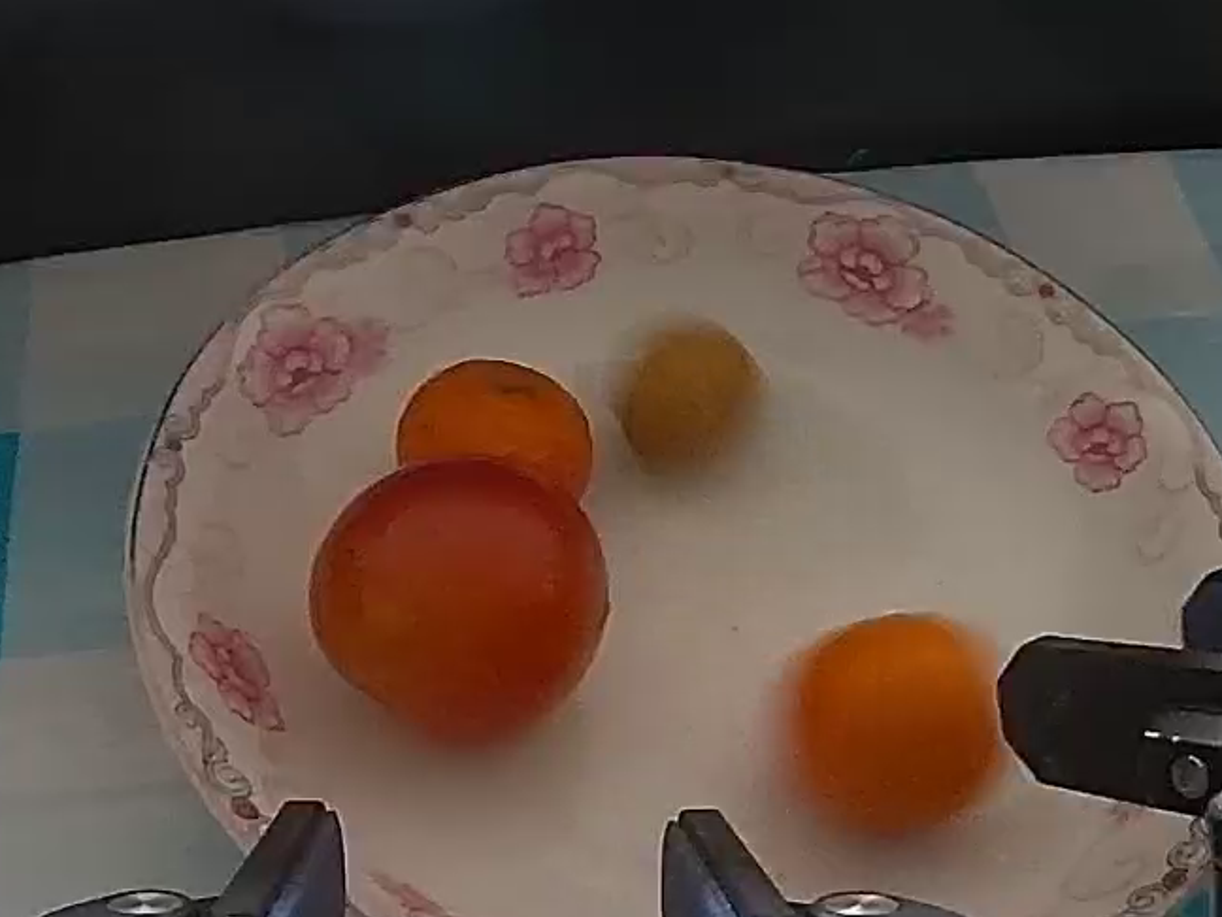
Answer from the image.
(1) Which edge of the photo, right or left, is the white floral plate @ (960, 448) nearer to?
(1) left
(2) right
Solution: 2
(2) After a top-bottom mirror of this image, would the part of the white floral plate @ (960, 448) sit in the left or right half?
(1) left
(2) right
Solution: 2
